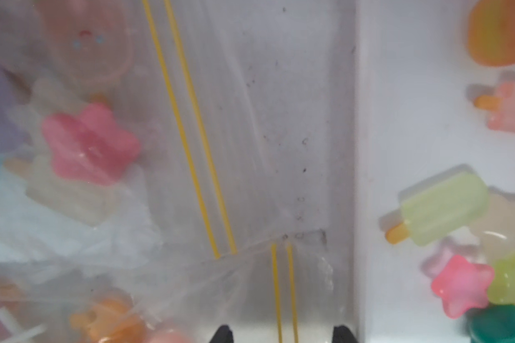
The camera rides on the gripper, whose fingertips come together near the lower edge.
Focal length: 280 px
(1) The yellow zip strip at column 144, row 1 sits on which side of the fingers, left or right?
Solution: Left.
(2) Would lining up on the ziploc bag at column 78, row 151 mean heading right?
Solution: No.
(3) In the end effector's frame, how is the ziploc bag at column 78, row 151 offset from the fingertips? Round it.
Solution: Left by 6 cm, then up by 6 cm, then forward by 1 cm.
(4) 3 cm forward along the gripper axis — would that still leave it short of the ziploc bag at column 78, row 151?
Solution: No.
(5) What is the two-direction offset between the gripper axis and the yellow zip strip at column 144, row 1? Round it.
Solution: Left by 4 cm, then up by 10 cm.
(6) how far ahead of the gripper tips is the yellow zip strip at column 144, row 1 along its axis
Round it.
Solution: 3 cm.
